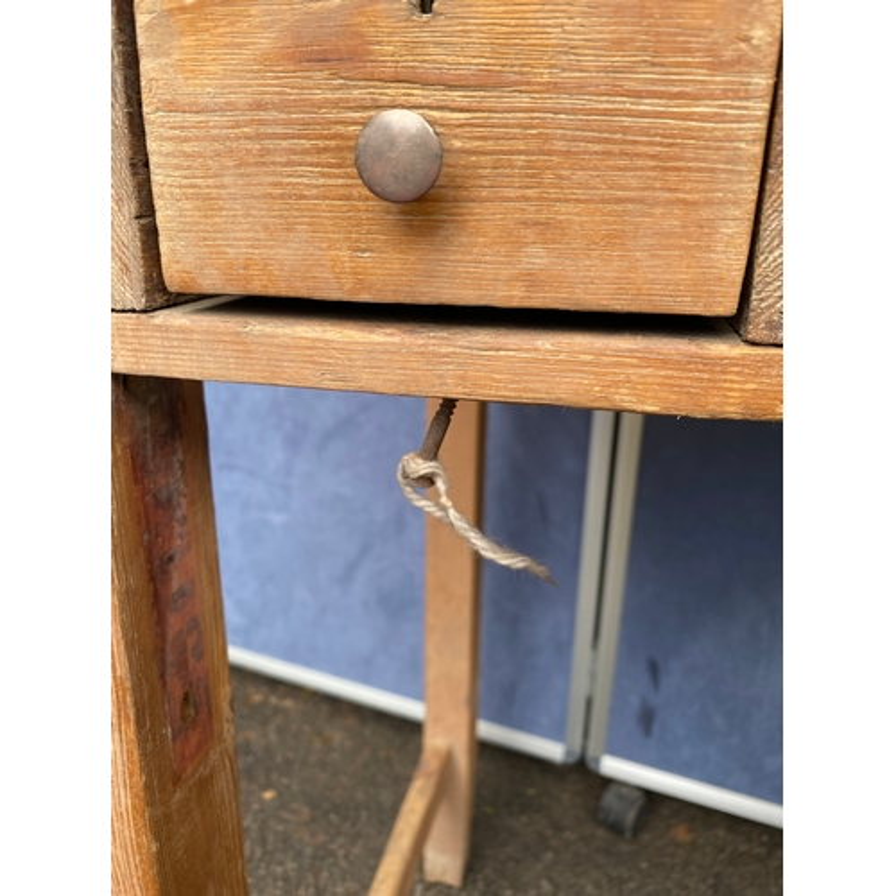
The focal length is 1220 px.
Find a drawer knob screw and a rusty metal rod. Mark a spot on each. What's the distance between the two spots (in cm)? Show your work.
Drawer knob screw: pixel (398, 156), depth ≈ 44.5 cm
Rusty metal rod: pixel (436, 438), depth ≈ 49.8 cm
Difference in the image plane ≈ 10.3 cm
Depth difference = 49.8 - 44.5 = 5.3 cm
Total distance = √(difference in the image plane² + depth difference²) = √(10.3² + 5.3²) = 11.6 cm
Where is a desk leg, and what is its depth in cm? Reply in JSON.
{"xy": [456, 646], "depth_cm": 101.2}
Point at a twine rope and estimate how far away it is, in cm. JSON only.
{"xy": [454, 516], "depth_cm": 47.3}
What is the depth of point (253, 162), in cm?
48.4
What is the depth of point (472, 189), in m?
0.47
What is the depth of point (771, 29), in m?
0.44
